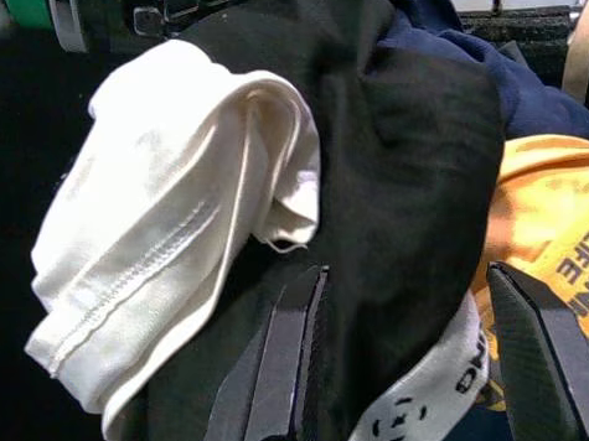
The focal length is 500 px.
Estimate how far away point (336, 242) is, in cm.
15.0
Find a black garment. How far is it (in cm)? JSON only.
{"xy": [408, 122], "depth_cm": 15.6}
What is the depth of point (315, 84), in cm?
16.2
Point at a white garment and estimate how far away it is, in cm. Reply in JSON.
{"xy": [199, 156], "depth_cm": 13.4}
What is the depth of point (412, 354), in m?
0.140
